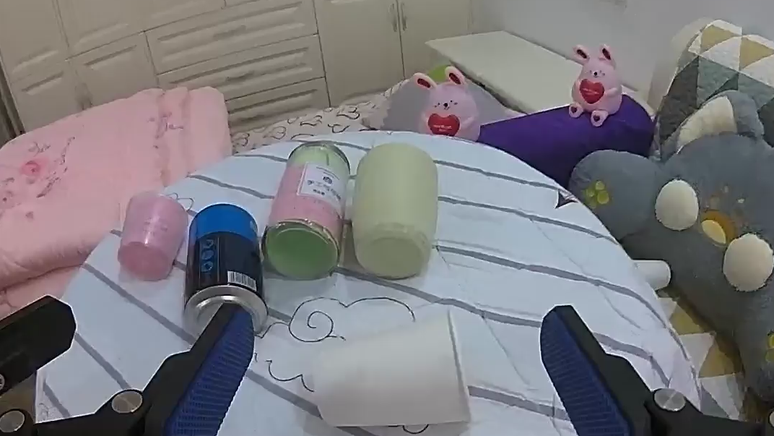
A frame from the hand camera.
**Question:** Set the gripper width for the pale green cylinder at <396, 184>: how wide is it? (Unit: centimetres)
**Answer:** Around 7.0 centimeters.

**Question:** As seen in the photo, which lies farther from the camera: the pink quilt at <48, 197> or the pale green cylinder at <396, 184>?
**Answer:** The pink quilt.

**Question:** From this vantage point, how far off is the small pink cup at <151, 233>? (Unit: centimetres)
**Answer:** Around 37.2 centimeters.

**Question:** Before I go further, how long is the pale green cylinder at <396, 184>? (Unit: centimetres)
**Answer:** Around 12.0 centimeters.

